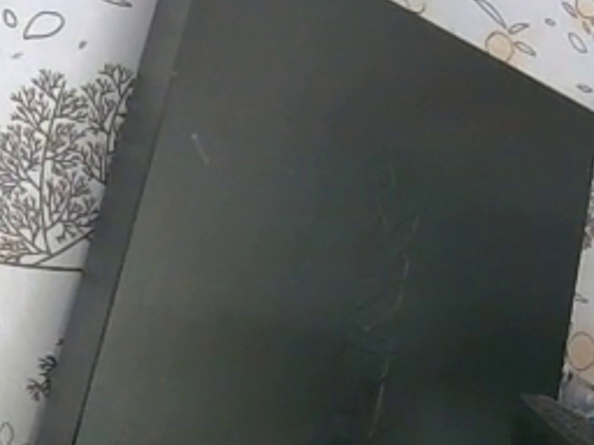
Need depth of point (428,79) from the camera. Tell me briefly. The camera sees point (428,79) at a depth of 0.186 metres.
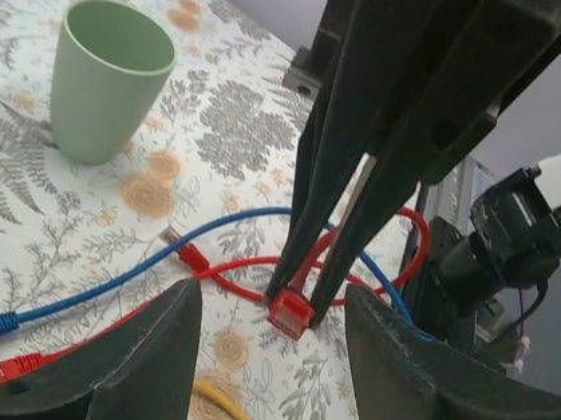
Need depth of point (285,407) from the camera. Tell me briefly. The camera sees point (285,407) at a depth of 0.365 metres.
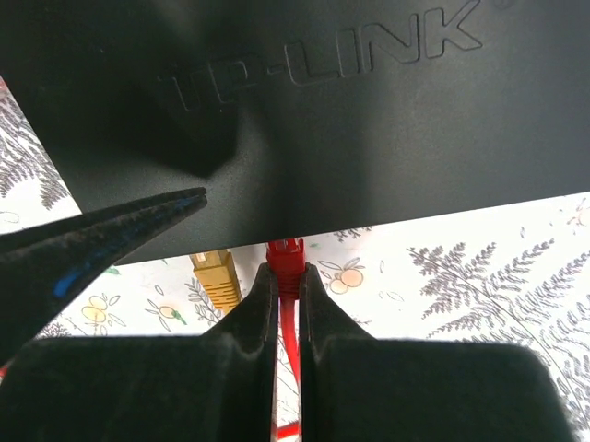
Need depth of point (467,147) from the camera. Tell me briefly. The camera sees point (467,147) at a depth of 0.096 metres.
